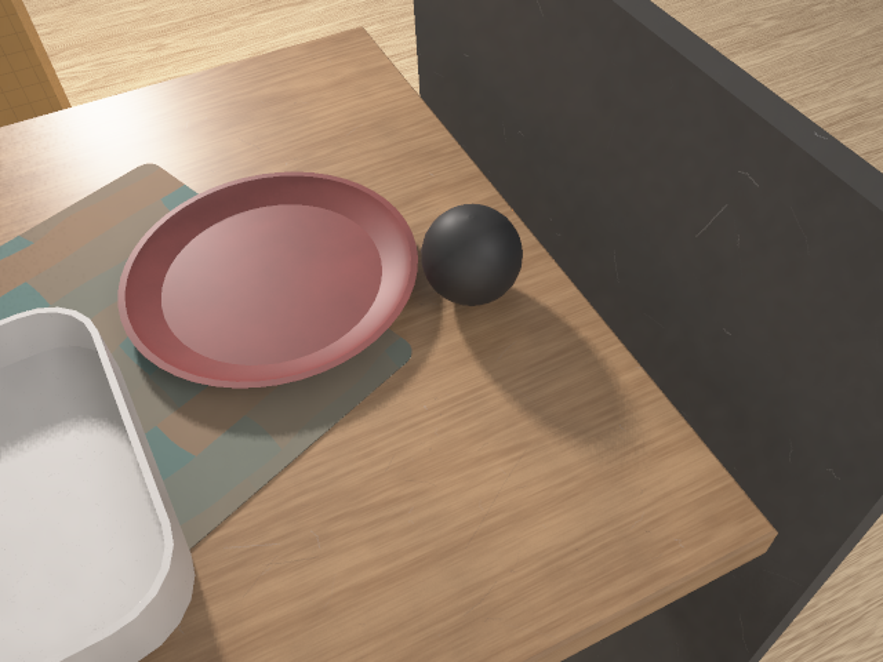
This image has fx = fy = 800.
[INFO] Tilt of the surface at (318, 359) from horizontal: 26°
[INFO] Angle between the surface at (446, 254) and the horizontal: 51°
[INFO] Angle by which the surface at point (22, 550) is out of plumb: 90°
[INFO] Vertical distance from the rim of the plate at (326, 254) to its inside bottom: 1.1 cm
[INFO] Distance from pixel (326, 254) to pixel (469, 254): 12.8 cm
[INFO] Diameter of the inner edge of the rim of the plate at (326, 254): 19.5 cm
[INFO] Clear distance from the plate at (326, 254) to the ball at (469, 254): 0.8 cm
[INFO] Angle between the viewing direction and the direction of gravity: 40°
